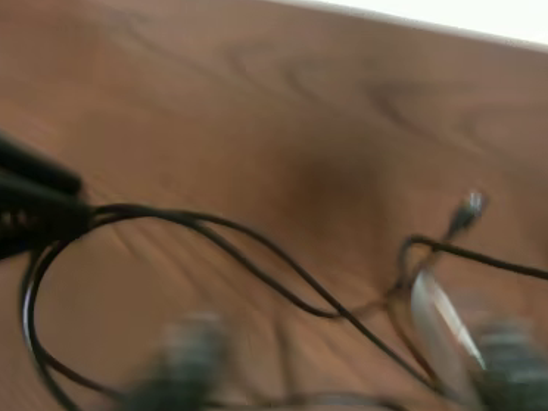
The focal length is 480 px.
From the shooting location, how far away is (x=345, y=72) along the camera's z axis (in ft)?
1.614

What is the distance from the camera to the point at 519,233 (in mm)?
342

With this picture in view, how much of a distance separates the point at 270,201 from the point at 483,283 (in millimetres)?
197

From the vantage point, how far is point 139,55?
2.072ft

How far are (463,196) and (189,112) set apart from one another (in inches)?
12.25

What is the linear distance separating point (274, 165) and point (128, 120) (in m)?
0.206

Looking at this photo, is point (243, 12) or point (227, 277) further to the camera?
point (243, 12)

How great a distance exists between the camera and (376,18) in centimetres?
52.0

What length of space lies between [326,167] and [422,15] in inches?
7.84

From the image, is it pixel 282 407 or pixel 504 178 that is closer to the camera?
pixel 282 407

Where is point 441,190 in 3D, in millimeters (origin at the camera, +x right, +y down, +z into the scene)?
(139, -12, 383)

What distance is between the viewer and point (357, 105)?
1.519 ft

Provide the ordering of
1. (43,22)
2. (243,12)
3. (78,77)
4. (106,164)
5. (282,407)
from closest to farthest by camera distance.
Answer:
(282,407) → (106,164) → (243,12) → (78,77) → (43,22)

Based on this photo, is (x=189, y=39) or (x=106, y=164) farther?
(x=189, y=39)

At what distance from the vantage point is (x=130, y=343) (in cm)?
41.2

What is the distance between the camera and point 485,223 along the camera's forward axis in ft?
1.167

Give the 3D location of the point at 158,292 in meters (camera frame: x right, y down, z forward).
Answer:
(-0.098, 0.075, 0.429)

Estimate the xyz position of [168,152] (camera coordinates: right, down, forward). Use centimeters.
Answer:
(-10.8, -5.6, 51.6)

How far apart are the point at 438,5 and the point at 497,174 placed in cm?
19.5

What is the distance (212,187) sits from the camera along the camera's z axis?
1.544 ft

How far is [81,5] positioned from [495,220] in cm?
68.1

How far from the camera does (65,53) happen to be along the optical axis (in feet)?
2.268

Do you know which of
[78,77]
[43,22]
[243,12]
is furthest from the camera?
[43,22]
